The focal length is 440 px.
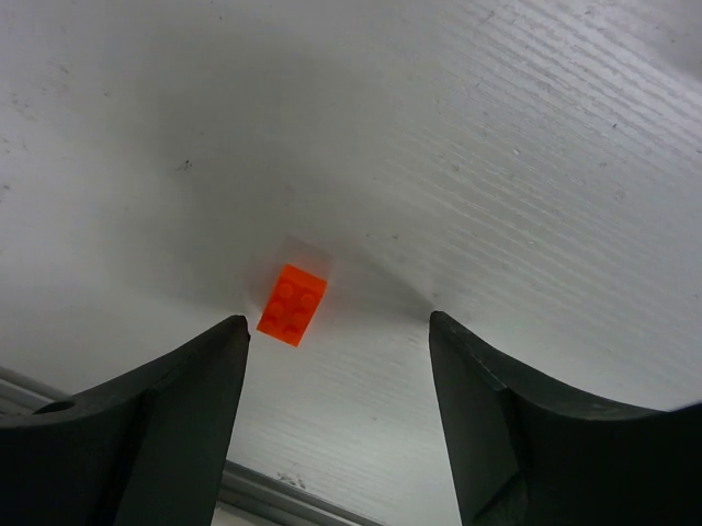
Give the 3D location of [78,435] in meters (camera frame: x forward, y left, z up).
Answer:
(0.058, 0.037, -0.023)

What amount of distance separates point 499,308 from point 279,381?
88 millimetres

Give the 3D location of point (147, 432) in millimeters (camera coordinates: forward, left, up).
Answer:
(77, 37, -30)

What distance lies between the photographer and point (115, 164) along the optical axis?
0.14 metres

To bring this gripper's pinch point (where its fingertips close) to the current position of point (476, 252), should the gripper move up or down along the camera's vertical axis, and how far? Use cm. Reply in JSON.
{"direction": "up", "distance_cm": 2.4}

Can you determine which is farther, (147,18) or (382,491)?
(382,491)

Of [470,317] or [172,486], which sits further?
[470,317]

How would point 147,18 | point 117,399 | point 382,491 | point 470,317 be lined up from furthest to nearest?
point 382,491, point 470,317, point 147,18, point 117,399

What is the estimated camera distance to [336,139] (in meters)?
0.13

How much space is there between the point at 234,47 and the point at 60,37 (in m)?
0.05

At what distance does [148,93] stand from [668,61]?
0.15 m

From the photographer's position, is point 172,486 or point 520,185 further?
point 520,185

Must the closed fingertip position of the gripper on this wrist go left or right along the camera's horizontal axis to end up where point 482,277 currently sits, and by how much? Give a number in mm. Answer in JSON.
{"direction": "right", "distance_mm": 49}

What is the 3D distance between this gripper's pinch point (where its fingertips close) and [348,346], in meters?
0.02

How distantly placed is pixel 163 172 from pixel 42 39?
0.05 metres

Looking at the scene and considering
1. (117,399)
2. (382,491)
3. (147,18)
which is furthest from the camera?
(382,491)

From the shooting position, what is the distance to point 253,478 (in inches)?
7.60

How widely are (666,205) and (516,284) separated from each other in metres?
0.05

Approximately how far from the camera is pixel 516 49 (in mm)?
118

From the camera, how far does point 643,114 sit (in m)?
0.12

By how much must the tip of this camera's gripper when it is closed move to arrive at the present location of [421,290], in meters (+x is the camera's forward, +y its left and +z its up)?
(0.000, -0.029, 0.011)

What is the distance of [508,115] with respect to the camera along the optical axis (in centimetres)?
12.5

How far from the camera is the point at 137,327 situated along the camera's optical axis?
0.17 meters

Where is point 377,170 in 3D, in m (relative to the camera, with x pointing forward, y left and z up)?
(0.134, -0.008, 0.030)

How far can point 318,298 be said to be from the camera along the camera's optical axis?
0.480 ft

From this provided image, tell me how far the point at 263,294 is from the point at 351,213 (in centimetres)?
4.4

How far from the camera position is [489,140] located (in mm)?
128
